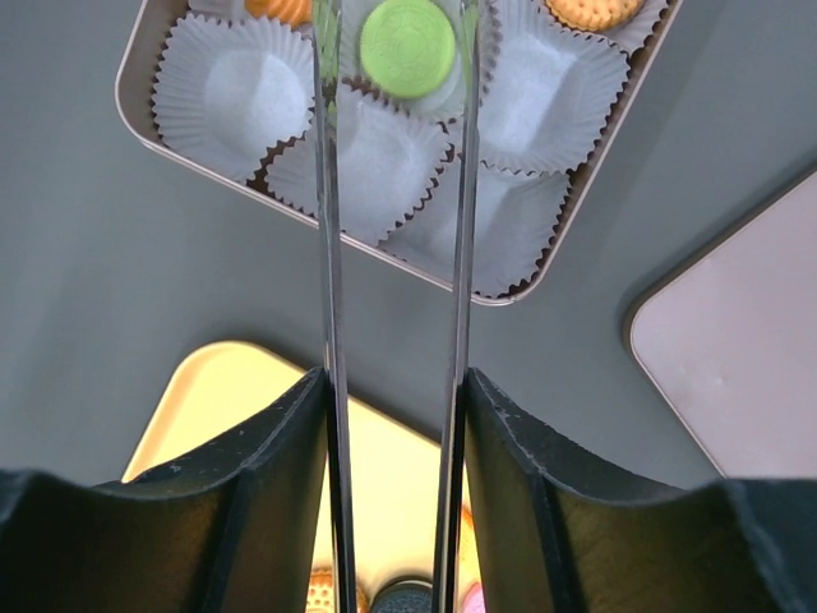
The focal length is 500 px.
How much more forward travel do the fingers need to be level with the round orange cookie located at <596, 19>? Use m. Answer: 0.156 m
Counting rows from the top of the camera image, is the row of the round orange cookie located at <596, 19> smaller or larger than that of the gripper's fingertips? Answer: smaller
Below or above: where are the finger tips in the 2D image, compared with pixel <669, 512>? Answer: above
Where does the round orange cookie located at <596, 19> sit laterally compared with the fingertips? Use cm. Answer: right by 8.7 cm
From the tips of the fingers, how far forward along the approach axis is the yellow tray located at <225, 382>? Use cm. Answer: 5.9 cm
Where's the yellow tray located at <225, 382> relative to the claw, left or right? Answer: left
